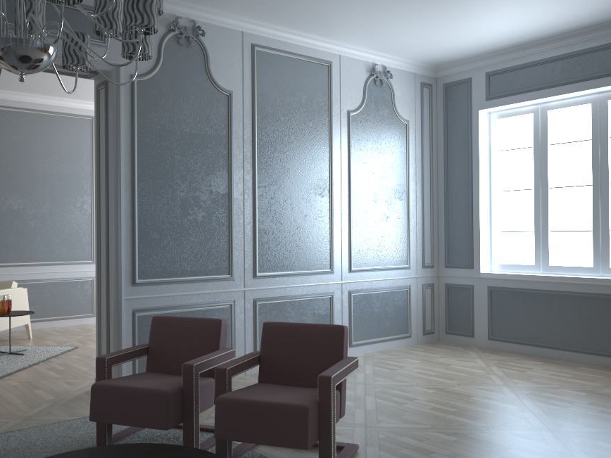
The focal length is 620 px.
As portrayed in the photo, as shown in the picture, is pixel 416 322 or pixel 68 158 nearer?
pixel 416 322

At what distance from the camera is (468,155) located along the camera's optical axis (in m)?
6.05

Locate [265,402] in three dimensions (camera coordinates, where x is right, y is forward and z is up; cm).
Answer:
(-17, 269, -75)

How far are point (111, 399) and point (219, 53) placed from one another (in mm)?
2757

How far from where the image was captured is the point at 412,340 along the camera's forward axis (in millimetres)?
6067

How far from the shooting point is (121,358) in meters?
3.27

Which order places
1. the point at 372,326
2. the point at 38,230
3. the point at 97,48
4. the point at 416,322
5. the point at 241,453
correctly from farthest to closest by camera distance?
the point at 38,230 > the point at 416,322 > the point at 372,326 > the point at 97,48 > the point at 241,453

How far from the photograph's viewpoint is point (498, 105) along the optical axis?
5.80m

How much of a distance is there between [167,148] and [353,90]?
6.38 ft

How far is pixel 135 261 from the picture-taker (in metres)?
4.23

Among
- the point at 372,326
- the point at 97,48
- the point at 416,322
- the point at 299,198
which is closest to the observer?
the point at 97,48

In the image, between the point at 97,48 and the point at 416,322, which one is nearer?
the point at 97,48

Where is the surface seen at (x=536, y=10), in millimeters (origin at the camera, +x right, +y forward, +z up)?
(1732, 4697, 1634)

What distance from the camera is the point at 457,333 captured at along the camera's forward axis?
6.13 metres

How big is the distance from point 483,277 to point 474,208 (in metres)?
0.66

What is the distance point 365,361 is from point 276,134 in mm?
2046

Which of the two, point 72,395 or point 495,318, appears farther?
point 495,318

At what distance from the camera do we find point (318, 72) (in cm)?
533

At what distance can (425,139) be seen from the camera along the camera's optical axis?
6.22 m

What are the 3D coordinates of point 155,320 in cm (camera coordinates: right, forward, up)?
(-84, 350, -52)

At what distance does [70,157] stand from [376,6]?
460 centimetres

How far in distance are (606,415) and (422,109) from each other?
3.44 m

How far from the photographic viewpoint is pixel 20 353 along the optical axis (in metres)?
5.62
